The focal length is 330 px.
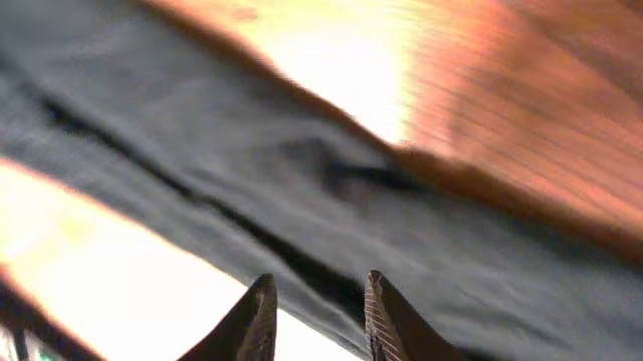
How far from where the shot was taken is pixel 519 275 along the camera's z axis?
12.3 centimetres

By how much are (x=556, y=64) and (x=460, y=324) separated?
0.366 feet

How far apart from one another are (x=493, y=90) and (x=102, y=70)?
7.08 inches

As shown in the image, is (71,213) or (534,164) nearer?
(534,164)

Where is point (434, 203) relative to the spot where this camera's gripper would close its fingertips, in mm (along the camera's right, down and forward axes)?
(45, -25, 32)

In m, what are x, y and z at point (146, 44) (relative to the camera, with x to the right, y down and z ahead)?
(-0.080, -0.062, 0.149)

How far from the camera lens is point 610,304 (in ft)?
0.380

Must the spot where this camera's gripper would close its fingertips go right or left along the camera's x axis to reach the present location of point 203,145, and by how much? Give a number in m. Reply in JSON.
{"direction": "left", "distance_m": 0.056}

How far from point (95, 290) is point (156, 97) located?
20.2cm

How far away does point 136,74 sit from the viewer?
0.159 meters

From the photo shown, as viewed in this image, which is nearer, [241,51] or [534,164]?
[534,164]

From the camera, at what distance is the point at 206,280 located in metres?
0.205

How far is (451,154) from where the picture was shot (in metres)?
0.119

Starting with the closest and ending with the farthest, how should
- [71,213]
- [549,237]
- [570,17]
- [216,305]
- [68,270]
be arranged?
[570,17] < [549,237] < [216,305] < [71,213] < [68,270]

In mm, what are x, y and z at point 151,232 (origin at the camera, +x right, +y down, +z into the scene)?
(-106, 34, 206)

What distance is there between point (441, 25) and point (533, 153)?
2.07 inches

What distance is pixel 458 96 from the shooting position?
0.361ft

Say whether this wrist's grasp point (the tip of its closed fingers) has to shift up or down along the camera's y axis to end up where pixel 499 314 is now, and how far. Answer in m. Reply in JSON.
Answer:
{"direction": "down", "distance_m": 0.022}

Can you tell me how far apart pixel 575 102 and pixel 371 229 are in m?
0.083

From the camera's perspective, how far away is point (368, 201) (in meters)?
0.135

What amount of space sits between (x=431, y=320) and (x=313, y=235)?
67 millimetres

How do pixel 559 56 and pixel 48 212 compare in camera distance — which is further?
pixel 48 212

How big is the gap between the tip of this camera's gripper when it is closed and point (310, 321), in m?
0.094

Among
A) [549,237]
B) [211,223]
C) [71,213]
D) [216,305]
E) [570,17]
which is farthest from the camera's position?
[71,213]

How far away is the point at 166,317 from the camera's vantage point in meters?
0.243

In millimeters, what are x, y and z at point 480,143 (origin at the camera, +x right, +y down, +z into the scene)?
(57, -12, 113)

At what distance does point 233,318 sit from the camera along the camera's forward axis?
66mm
